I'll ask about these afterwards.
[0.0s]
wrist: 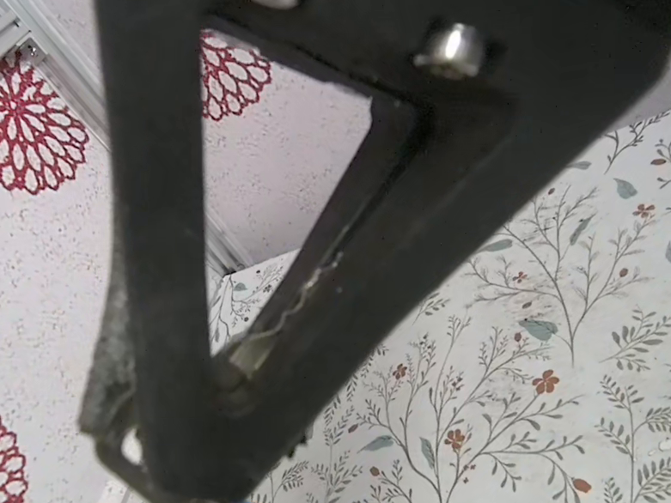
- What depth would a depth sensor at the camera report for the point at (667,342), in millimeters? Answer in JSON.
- {"result_mm": 410}
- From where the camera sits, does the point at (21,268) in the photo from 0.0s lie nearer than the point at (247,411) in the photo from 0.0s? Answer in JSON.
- {"result": false}
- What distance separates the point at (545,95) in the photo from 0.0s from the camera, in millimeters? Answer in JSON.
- {"result_mm": 67}
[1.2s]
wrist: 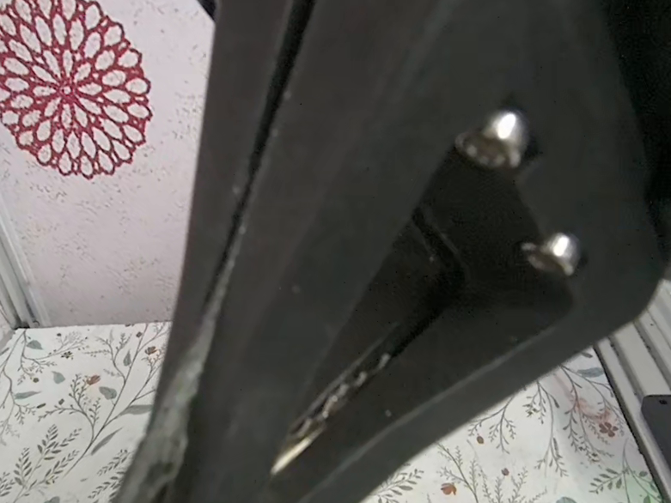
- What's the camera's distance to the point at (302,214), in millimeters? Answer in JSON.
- {"result_mm": 63}
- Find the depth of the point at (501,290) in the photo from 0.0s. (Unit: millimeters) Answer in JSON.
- {"result_mm": 526}
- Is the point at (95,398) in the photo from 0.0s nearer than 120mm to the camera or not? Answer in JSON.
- {"result": true}
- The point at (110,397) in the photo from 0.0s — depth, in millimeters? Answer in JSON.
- {"result_mm": 74}
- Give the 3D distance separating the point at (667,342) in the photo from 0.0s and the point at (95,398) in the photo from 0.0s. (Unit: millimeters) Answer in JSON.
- {"result_mm": 421}
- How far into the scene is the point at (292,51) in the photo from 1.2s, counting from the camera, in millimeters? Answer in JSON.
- {"result_mm": 74}
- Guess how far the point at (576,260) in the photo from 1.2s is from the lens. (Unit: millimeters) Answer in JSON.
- {"result_mm": 80}
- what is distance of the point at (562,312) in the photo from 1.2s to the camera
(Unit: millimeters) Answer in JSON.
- {"result_mm": 86}
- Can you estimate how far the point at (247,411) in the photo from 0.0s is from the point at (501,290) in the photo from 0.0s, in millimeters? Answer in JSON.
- {"result_mm": 475}
